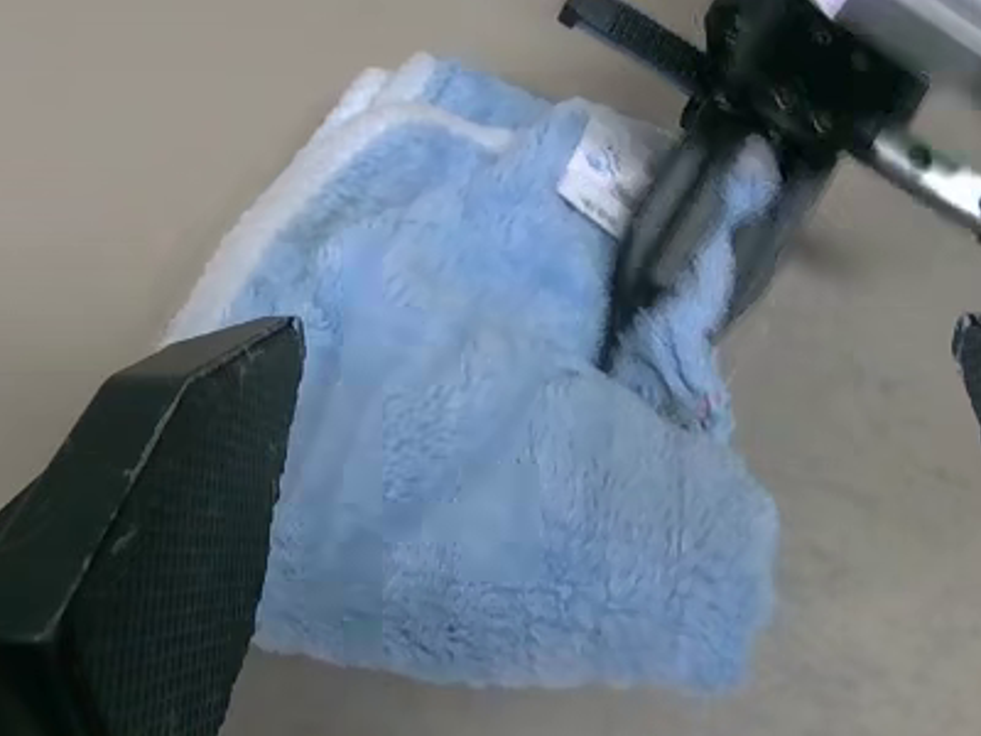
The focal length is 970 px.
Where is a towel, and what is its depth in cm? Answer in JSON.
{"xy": [503, 513], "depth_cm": 15.2}
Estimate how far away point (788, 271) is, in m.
0.246
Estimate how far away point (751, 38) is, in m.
0.193
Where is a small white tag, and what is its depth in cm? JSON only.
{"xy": [602, 182], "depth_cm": 20.8}
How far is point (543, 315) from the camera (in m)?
0.187
